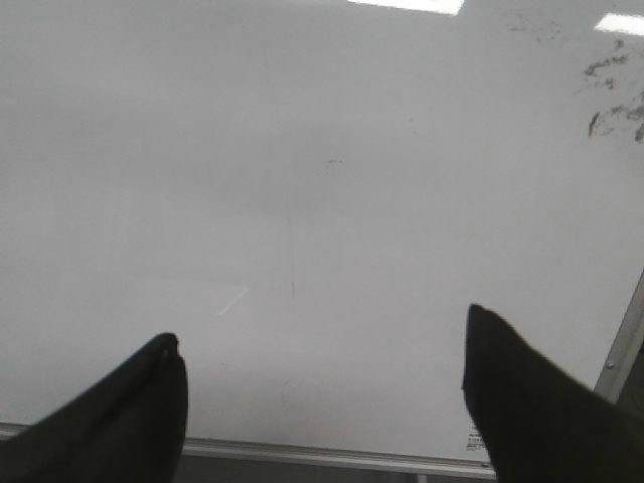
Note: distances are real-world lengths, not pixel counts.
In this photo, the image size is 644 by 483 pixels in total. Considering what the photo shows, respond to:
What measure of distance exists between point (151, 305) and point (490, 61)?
0.278 metres

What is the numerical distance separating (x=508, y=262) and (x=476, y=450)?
0.178 metres

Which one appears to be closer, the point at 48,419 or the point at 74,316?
the point at 48,419

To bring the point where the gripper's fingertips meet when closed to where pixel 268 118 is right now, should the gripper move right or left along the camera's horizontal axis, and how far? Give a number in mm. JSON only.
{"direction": "left", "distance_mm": 34}

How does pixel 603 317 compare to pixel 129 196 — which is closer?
pixel 129 196

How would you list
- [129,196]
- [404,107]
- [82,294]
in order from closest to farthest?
[404,107] → [129,196] → [82,294]

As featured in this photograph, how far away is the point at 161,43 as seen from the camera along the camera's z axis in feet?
0.943

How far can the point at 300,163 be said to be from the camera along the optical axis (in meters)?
0.316

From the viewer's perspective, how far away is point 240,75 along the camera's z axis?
29.4cm

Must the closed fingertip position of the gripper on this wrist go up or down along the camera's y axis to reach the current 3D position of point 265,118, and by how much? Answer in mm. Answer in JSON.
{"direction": "up", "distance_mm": 100}

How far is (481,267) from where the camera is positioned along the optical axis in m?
0.345

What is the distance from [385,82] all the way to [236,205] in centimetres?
12.3

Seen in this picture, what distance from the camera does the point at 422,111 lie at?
0.988ft

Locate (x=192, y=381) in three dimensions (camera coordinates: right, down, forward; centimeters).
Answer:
(-9.9, 11.9, 39.1)

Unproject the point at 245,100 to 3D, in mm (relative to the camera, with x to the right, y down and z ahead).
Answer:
(-45, -78, 300)

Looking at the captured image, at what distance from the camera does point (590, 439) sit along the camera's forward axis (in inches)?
2.72

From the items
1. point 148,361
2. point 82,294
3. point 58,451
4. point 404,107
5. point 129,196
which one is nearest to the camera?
point 58,451

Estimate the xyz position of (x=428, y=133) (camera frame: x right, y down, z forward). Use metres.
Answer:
(0.067, -0.060, 0.307)

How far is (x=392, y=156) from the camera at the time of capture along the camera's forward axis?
31.3 cm

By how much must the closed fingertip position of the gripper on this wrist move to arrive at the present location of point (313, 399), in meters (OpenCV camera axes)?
(-0.007, 0.104, 0.281)

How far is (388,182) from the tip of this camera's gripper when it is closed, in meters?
0.217

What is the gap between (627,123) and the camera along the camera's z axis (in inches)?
11.88

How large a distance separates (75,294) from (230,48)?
8.18 inches

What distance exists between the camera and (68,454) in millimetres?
68

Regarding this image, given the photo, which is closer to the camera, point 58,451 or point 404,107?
point 58,451

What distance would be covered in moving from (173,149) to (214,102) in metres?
0.041

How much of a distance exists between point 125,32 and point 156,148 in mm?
68
